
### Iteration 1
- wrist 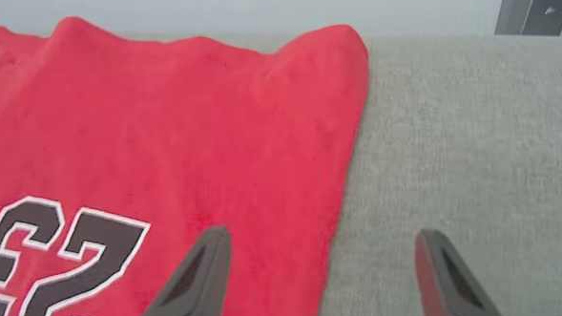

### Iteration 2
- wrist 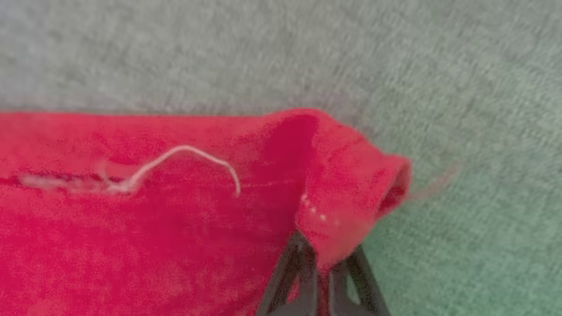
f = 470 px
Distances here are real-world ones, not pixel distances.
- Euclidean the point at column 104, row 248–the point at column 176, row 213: 0.018 meters
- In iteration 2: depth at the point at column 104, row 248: 0.110 meters
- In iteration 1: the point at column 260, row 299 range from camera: 0.233 meters
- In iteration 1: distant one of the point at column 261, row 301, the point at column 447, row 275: The point at column 261, row 301
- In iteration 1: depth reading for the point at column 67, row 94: 0.340 meters
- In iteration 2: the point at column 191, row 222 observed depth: 0.111 meters
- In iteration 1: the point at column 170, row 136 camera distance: 0.301 meters
